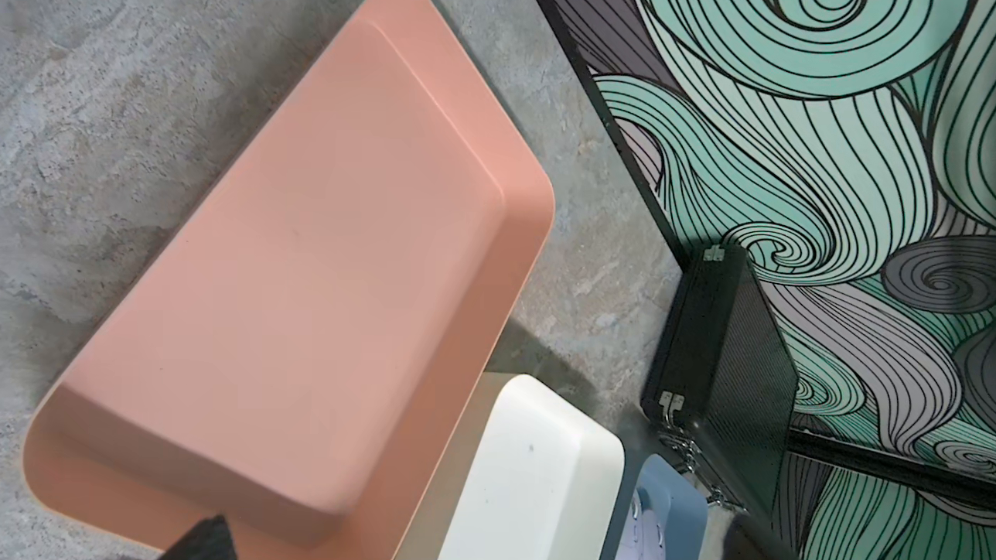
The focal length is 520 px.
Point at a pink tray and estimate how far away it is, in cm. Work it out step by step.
Pixel: (265, 389)
Edge pixels: (191, 214), (454, 427)
Size in the image = √((454 - 191)² + (427 - 214)²) = 338 px
Physical size ≈ 18.1 cm
Depth = focal length · physical size / size in the image = 520 · 18.1 / 338 = 27.8 cm
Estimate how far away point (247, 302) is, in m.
0.27
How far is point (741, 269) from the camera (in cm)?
57.2
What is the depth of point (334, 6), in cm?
29.5
